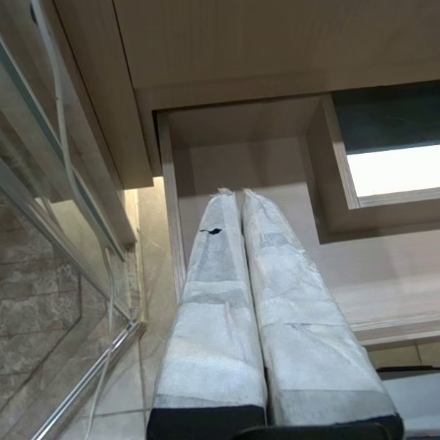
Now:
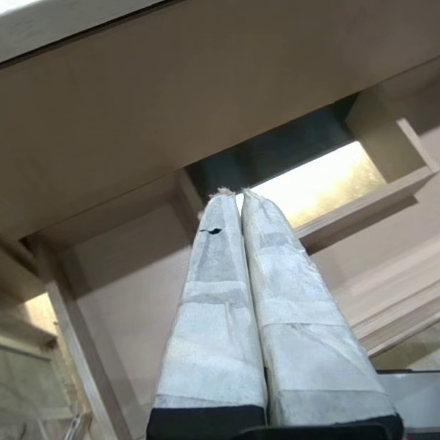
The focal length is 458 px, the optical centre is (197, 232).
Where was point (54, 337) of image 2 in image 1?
[134, 240]
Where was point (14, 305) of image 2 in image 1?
[118, 188]
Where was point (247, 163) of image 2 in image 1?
[387, 124]
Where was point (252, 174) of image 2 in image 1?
[390, 136]
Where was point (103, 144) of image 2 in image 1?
[288, 15]
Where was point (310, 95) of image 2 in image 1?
out of view
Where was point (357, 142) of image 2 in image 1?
out of view
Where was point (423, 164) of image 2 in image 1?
out of view
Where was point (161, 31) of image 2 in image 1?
out of view
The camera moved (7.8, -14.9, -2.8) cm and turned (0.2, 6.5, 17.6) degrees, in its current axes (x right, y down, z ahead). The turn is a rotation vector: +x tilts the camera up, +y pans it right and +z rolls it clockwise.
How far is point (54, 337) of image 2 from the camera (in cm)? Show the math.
In image 1: (134, 240)
Lens distortion: small
With the camera's turn undone = (134, 240) rotated by (-0.2, -6.5, -17.6) degrees = (87, 269)
Parallax in y = 269 - 337 = -68 px
Pixels from centre = 269 - 232 = 37 px
Depth = (focal length * move down - pixels from centre * move ahead) / parallax = (458 * (-14.9) - 37 * (-2.8)) / (-68) = (-6824.2 - (-103.6)) / (-68) = -6720.6 / (-68) = 98.8 cm
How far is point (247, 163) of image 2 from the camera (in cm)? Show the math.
In image 1: (387, 124)
Lens distortion: small
With the camera's turn undone = (387, 124) rotated by (-0.2, -6.5, -17.6) degrees = (290, 87)
Parallax in y = 87 - 163 = -76 px
Pixels from centre = 87 - 232 = -145 px
Depth = (focal length * move down - pixels from centre * move ahead) / parallax = (458 * (-14.9) - (-145) * (-2.8)) / (-76) = (-6824.2 - 406) / (-76) = -7230.2 / (-76) = 95.1 cm
